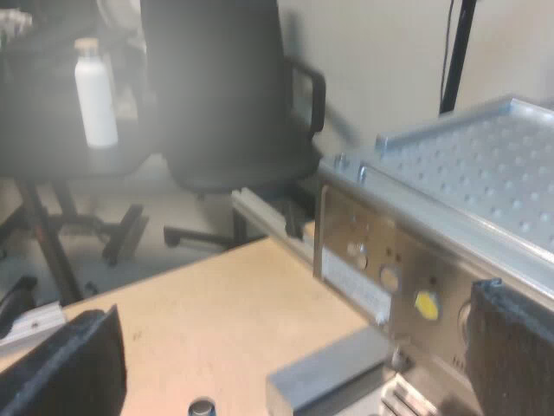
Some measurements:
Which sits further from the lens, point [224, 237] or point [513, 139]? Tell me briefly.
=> Point [224, 237], I'd say.
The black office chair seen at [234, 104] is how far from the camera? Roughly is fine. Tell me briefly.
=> Roughly 178 cm from the viewpoint.
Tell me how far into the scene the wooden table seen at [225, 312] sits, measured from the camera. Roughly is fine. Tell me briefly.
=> Roughly 70 cm from the viewpoint.
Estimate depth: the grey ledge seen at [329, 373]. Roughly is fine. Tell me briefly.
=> Close to 55 cm.
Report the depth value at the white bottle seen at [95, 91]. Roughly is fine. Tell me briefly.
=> Approximately 125 cm.
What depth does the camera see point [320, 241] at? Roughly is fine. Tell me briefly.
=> It's roughly 38 cm from the lens.
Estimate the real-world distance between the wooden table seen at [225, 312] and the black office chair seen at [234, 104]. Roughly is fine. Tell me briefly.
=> Around 120 cm, point to point.
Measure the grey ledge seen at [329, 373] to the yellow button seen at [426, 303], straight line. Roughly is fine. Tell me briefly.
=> My estimate is 27 cm.
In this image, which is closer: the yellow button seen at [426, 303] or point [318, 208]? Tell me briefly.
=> The yellow button seen at [426, 303] is nearer the lens.
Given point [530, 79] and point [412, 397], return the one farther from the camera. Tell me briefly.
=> Point [530, 79] is further.
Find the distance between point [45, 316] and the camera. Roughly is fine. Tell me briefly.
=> Close to 67 cm.
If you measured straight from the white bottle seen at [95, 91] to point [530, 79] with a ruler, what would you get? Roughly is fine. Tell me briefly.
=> It comes to 102 cm.
